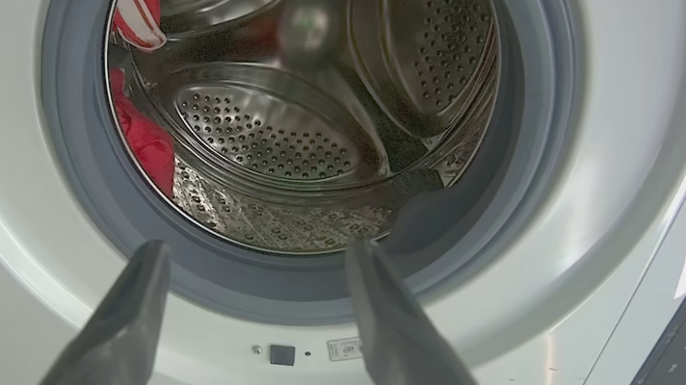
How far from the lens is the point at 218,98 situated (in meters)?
0.714

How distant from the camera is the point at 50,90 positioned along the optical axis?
11.87 inches

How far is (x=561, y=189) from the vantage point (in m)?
0.348

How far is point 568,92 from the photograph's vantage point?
1.035ft

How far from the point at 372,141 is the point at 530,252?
413 millimetres

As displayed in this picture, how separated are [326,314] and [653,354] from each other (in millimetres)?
262

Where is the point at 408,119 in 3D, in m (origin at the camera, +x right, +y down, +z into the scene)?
(0.092, -0.106, 0.734)

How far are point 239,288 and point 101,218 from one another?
126mm

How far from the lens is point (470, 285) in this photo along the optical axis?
15.21 inches

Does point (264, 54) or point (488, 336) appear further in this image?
point (264, 54)

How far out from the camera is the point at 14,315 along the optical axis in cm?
37.0

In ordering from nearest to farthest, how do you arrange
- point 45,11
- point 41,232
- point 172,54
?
point 45,11
point 41,232
point 172,54

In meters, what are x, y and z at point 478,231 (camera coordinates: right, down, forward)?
(0.095, 0.029, 0.361)

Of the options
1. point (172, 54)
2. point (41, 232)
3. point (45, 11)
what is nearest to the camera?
point (45, 11)

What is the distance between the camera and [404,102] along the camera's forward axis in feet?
2.362

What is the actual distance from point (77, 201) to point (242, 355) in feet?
0.651

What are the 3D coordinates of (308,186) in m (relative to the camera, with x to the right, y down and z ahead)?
(-0.059, -0.010, 0.794)

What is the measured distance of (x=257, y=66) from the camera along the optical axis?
0.691 m

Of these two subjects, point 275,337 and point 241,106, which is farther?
point 241,106

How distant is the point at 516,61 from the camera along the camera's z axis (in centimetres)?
30.9

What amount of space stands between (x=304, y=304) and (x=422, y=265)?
100 millimetres

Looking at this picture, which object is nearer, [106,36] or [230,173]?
[106,36]

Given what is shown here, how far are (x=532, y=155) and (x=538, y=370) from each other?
187mm
